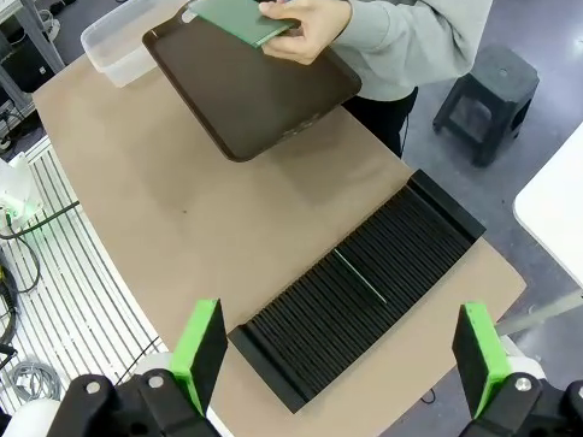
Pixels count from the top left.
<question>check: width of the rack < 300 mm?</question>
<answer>yes</answer>
